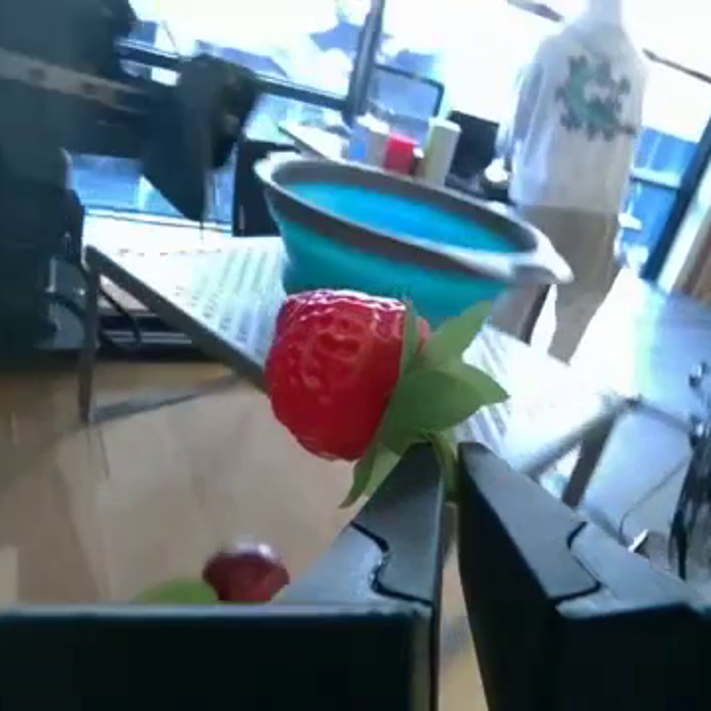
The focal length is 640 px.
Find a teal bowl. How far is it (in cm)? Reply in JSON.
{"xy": [388, 237], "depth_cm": 33.5}
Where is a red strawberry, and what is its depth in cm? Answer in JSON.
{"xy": [334, 356], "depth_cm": 10.7}
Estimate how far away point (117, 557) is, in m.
0.37
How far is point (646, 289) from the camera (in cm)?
527.5
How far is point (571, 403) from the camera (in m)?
0.41
